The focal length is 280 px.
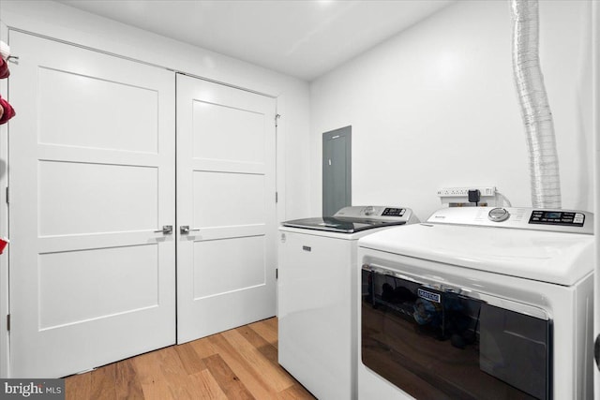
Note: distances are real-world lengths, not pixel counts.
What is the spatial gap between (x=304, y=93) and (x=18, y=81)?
220cm

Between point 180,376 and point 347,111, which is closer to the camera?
point 180,376

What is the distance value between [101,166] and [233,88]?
48.4 inches

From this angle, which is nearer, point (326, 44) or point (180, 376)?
point (180, 376)

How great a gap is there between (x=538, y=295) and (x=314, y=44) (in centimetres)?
217

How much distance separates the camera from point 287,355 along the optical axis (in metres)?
1.84

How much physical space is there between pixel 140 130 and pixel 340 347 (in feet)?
6.52

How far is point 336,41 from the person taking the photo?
219 centimetres

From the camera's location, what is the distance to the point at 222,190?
2424mm

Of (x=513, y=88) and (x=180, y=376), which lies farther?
(x=180, y=376)

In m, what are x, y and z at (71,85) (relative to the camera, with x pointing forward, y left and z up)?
(1.81, 1.49, 0.75)

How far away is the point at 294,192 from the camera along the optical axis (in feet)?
9.31

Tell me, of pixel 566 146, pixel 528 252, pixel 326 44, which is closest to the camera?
pixel 528 252

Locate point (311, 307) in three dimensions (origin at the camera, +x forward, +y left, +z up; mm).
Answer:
(1624, -69, -631)

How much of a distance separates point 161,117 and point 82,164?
620 millimetres

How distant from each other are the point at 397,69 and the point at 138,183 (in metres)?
2.11

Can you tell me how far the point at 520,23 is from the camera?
1.28 m

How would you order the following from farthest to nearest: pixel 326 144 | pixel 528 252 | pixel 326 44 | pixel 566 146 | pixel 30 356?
pixel 326 144, pixel 326 44, pixel 30 356, pixel 566 146, pixel 528 252

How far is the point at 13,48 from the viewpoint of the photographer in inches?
65.2

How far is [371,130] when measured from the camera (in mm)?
2291

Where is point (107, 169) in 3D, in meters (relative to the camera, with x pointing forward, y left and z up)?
(1.94, 1.34, 0.22)

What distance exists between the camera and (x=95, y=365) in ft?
6.17

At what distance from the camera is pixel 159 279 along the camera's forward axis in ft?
7.00
